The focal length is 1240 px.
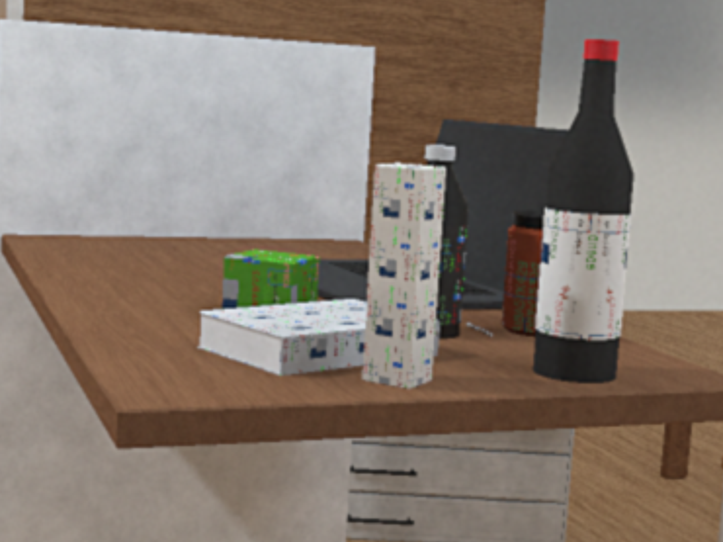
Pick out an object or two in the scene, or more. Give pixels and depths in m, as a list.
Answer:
- book (292, 335): 1.061 m
- box (403, 274): 1.027 m
- bottle (585, 235): 1.078 m

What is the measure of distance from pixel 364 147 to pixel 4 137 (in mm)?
581

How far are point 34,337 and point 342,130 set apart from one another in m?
0.600

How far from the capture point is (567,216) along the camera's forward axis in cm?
108.2

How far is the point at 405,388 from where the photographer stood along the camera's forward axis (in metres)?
1.036

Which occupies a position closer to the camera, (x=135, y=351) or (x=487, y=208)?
(x=135, y=351)

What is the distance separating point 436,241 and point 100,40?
1.025m

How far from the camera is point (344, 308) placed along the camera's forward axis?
1.213 metres

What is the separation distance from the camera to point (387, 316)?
1.038 m

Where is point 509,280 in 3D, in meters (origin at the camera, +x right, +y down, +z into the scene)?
(0.157, 0.010, 1.311)

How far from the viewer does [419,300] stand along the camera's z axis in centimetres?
102.9

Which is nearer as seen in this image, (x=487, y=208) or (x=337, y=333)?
(x=337, y=333)

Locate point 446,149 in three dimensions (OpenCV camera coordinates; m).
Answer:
(0.086, -0.123, 1.250)

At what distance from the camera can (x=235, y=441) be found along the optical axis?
950mm

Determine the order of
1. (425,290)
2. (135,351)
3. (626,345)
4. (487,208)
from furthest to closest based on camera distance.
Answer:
1. (487,208)
2. (626,345)
3. (135,351)
4. (425,290)

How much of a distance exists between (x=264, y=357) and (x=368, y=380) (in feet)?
0.310

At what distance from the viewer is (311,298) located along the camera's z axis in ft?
4.431

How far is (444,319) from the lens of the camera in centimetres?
125.8
